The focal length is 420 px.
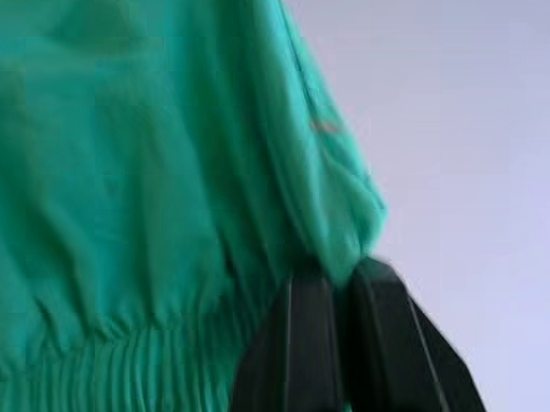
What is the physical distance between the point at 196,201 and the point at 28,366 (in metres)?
0.055

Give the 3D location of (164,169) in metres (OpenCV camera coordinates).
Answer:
(-0.028, -0.009, 0.108)

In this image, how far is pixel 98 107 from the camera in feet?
0.373

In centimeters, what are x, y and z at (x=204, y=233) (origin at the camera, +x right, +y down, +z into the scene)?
(-1.7, 0.7, 10.4)

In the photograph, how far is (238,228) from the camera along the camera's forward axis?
0.104m

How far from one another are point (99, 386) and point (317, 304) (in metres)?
0.058

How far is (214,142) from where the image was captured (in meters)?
0.110

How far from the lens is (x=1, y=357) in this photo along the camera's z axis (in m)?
0.102

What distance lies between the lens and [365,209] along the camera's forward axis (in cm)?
9.0

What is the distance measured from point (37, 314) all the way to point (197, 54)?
0.077 meters

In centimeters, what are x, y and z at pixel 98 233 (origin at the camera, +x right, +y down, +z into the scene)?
(-4.4, 0.7, 10.8)

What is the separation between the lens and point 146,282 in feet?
0.340

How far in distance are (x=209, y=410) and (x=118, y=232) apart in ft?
0.158

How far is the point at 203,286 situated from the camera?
0.102m

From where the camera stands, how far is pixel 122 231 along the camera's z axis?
10.8 centimetres

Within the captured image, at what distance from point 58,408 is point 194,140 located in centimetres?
7.0

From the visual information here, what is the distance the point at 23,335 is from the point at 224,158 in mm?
64

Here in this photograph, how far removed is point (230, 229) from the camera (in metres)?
0.105
